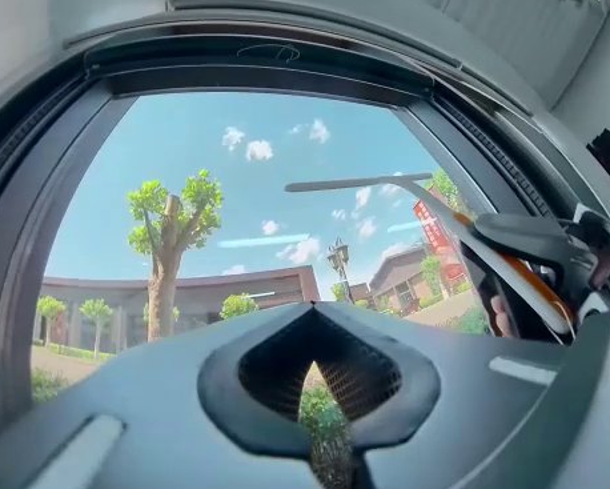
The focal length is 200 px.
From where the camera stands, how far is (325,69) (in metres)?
0.282

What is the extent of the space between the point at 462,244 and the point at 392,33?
1222 millimetres

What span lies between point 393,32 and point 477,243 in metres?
1.237

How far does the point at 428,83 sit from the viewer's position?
352mm

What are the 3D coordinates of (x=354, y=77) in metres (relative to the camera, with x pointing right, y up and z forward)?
(0.097, 0.320, 0.300)

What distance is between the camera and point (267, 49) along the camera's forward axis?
24.4 cm

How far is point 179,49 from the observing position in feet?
0.677

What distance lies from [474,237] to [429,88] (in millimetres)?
479

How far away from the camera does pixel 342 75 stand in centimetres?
29.3

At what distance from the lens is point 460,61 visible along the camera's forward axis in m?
0.773

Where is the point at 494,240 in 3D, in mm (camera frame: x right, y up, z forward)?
(135, -3, 112)

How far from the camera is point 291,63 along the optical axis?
0.866 feet

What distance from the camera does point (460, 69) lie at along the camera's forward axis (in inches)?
31.39

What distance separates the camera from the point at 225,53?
0.231 meters

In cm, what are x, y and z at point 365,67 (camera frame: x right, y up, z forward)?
(12.4, 35.4, 30.0)
